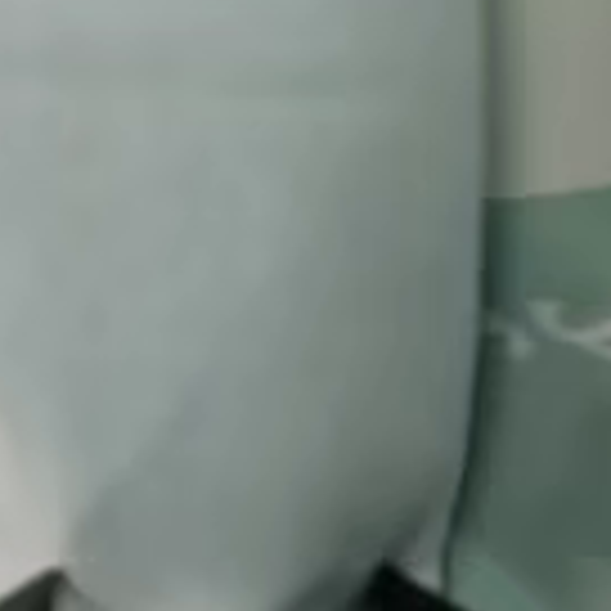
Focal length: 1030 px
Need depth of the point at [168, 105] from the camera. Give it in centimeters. 15.9 cm.
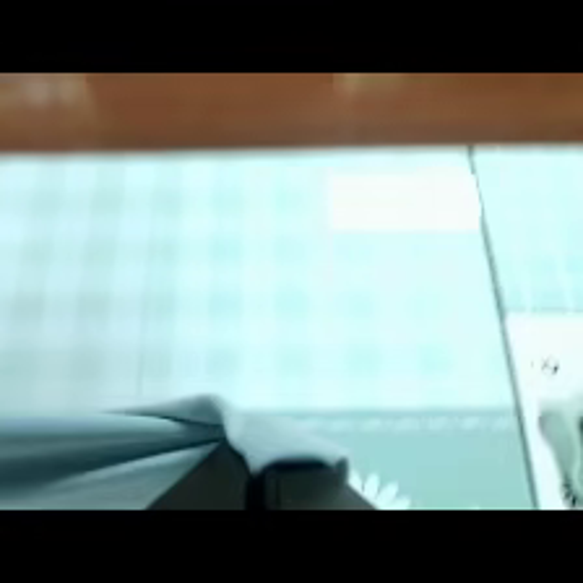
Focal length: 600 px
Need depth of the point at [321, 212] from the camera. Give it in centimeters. 77.6 cm.
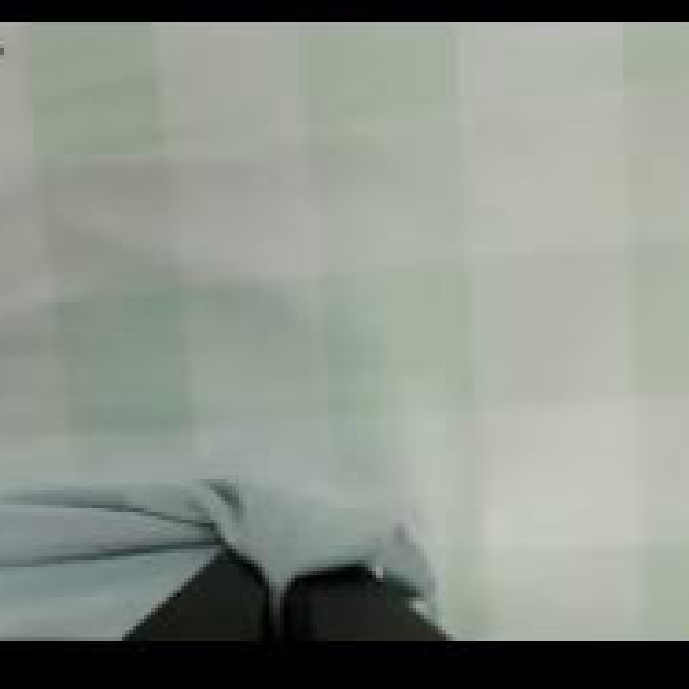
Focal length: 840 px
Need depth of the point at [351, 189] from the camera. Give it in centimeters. 23.0 cm.
